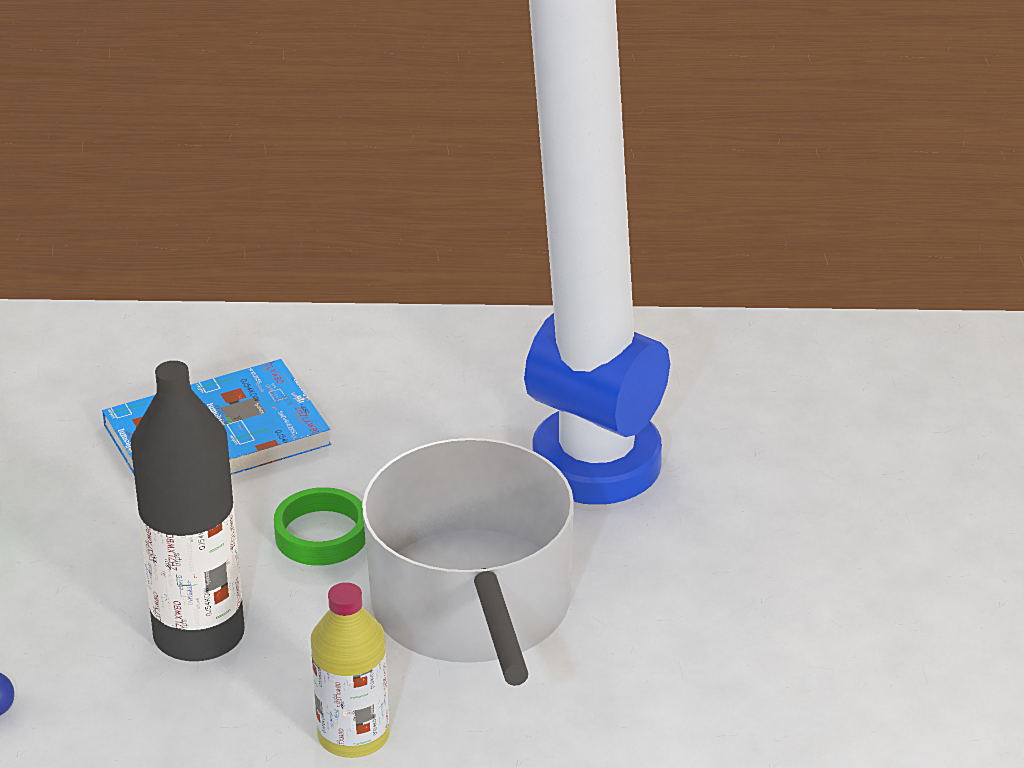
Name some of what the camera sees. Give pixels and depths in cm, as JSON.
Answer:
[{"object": "bottle", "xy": [350, 676], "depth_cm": 260.9}]

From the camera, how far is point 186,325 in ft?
10.529

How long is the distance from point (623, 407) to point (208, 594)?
454mm

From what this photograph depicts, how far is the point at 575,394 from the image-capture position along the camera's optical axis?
2.892 m

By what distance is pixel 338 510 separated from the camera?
2.947 meters

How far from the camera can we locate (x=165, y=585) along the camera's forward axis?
8.939 ft

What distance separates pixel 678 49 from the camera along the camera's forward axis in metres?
5.124

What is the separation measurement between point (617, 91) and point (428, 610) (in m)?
0.513

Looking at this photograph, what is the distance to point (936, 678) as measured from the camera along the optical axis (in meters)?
2.743

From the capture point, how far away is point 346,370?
3.140m

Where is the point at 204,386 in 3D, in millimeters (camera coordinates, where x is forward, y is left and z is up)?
(3086, 323, -3)

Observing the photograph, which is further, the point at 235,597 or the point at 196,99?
the point at 196,99

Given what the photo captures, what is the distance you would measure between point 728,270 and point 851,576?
1.761 m

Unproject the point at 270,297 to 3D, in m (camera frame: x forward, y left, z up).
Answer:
(4.542, 0.374, 0.134)

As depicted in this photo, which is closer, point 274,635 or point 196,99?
point 274,635

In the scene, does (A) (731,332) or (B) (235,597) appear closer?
(B) (235,597)

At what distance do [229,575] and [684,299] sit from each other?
74.29 inches

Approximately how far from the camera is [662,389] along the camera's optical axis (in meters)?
2.942
